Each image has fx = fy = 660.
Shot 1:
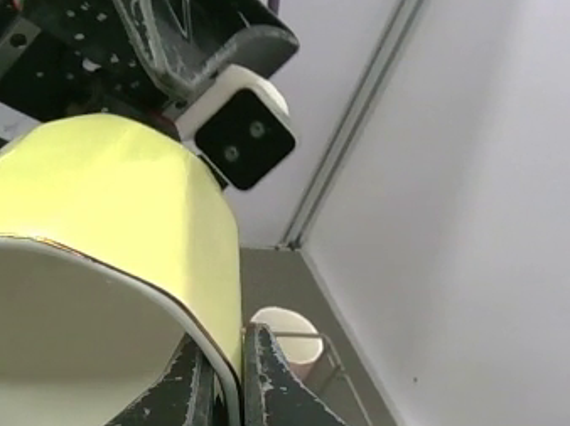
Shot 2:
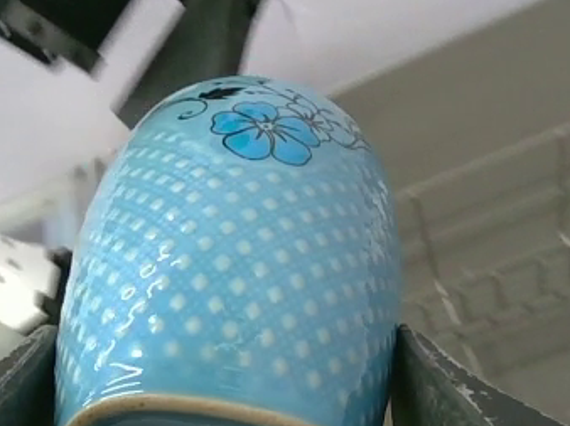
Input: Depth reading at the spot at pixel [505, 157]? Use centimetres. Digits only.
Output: 66.1
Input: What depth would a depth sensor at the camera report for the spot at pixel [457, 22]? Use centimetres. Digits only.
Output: 86.1
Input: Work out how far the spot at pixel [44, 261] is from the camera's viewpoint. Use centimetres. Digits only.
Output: 55.4
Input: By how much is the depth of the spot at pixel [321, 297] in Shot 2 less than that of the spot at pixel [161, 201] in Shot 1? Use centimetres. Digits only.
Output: 3.1
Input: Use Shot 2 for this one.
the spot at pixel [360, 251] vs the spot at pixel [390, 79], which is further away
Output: spot at pixel [390, 79]
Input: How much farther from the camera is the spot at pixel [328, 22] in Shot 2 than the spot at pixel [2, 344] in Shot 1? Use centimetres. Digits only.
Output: 65.8
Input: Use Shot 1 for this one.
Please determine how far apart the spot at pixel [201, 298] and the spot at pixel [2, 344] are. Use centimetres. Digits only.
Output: 6.9
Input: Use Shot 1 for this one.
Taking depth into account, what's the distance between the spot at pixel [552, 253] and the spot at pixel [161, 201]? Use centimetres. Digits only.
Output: 64.9
